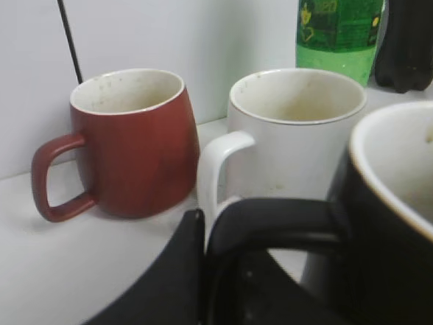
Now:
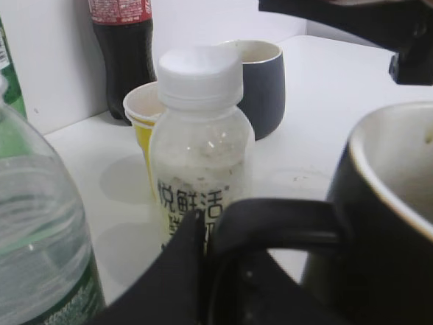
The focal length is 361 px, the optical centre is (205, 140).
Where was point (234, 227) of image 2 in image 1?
on the gripper
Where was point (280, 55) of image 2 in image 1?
out of view
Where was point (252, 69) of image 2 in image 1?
out of view
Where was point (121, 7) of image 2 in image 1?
out of view
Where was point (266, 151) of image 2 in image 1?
out of view
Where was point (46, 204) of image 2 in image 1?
out of view
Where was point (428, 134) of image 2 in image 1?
moved
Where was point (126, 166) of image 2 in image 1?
hidden
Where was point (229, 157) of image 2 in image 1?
out of view
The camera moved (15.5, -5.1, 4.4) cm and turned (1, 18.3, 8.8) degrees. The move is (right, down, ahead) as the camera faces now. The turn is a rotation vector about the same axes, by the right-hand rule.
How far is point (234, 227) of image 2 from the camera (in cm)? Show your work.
In image 1: it moves with the camera, so can't triangulate
Depth ≈ 8.3 cm
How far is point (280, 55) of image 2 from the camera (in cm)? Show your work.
In image 1: out of view, so can't triangulate
Depth ≈ 35.7 cm
